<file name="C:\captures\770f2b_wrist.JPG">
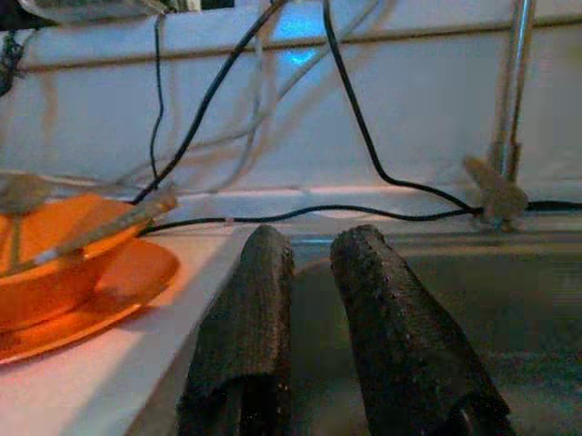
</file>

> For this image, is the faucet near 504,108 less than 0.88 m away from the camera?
yes
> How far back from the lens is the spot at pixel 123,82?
~0.427 m
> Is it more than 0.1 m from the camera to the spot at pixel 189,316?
yes
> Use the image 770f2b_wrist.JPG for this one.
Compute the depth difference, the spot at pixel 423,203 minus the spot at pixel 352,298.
~0.339 m
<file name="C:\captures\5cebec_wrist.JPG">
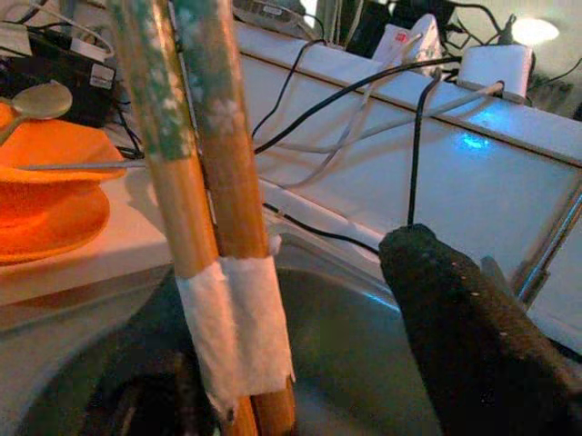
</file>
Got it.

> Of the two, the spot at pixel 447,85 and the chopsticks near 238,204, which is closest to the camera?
the chopsticks near 238,204
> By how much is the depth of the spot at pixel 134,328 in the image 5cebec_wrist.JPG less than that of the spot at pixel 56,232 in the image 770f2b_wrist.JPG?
0.283 m
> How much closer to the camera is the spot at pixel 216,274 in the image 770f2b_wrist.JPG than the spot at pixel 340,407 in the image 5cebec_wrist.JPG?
0.075 m
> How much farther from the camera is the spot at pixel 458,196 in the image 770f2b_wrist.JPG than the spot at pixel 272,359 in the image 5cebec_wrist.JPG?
0.356 m
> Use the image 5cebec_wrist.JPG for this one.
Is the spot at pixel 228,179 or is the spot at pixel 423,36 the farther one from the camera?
the spot at pixel 423,36
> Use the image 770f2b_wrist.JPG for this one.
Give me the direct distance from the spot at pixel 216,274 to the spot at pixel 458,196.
~0.283 m
